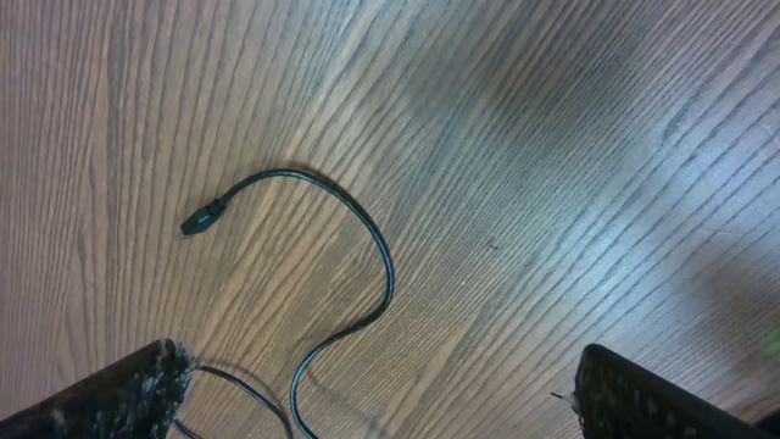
Query: Moving forward 30 centimetres along where it's aimed, does the hand stay short of the black plug?
a. No
b. Yes
Result: a.
Query: From the wrist camera, does the black plug show up left or right of the gripper?
a. left
b. right
Result: a.
